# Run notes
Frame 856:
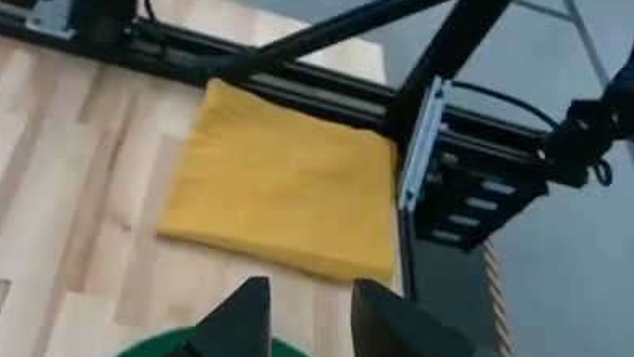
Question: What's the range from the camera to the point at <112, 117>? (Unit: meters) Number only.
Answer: 0.577

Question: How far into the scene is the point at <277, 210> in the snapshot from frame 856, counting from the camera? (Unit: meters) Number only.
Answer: 0.565

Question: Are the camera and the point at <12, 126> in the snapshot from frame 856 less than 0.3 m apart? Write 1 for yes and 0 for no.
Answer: 0

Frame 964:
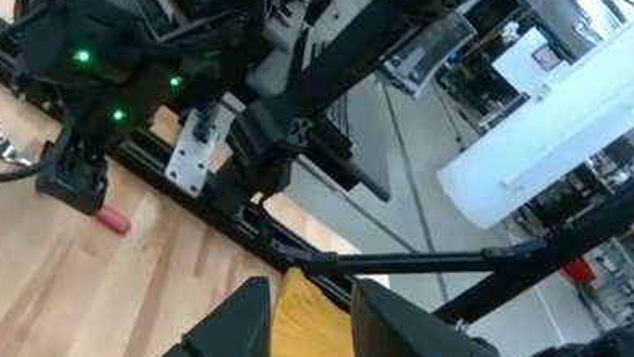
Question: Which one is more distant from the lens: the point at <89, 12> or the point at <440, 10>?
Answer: point at <440, 10>

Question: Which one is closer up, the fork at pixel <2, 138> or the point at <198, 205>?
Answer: fork at pixel <2, 138>

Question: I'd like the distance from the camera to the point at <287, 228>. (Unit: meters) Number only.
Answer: 0.751

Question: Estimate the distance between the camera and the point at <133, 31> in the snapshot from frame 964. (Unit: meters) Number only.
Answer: 0.388

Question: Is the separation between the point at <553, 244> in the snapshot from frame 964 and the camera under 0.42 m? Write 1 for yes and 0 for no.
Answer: 0

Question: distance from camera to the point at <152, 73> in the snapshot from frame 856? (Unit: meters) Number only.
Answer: 0.620

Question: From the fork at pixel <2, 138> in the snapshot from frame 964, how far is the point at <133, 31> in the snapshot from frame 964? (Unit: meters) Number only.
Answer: 0.230

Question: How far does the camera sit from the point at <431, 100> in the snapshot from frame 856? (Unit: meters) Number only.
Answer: 0.613

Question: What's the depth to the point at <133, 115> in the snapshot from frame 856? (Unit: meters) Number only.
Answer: 0.589

